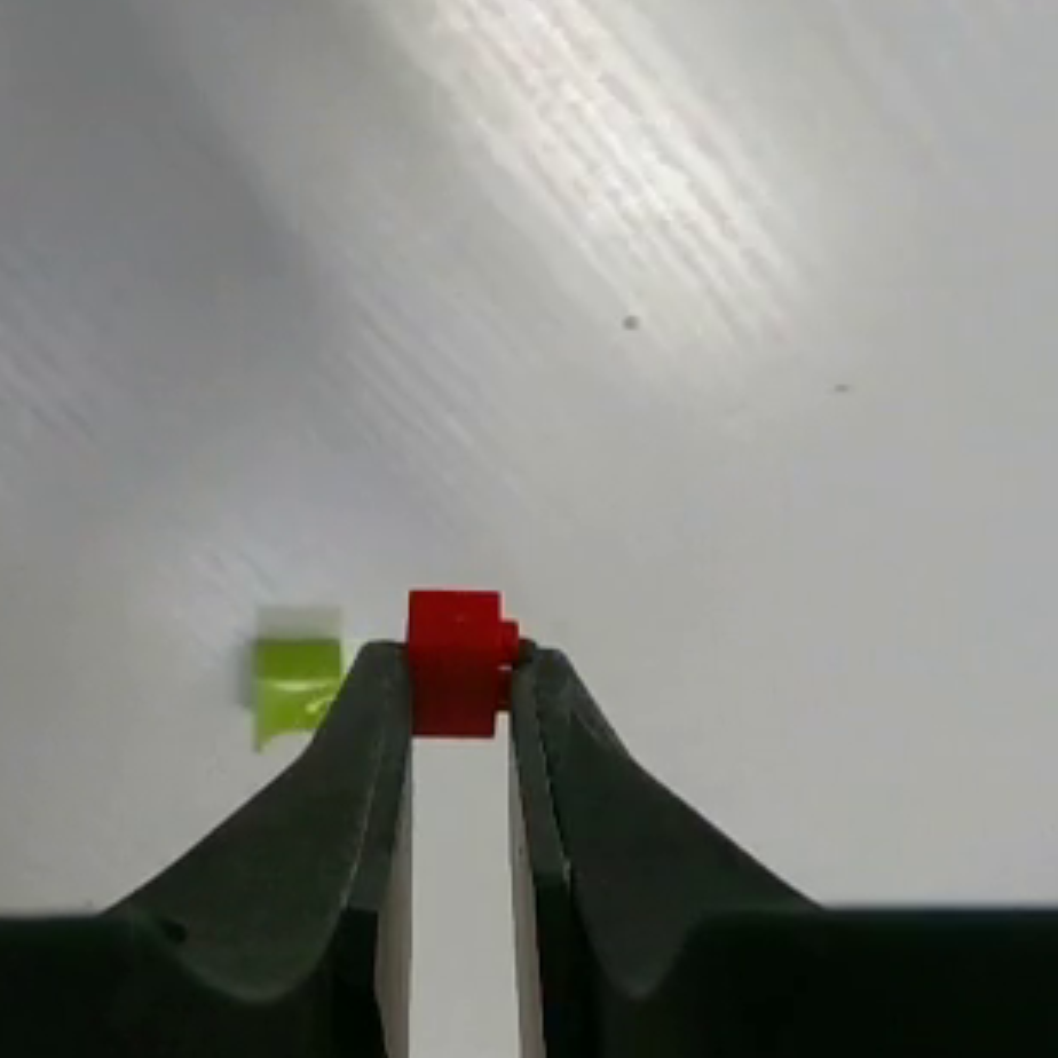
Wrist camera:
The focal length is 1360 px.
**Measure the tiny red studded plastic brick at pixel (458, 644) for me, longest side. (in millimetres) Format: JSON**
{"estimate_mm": 15}

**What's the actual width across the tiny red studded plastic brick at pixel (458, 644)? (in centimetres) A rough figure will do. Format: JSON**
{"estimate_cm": 1}

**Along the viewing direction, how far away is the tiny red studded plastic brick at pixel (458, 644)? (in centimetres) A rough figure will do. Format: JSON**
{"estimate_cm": 14}

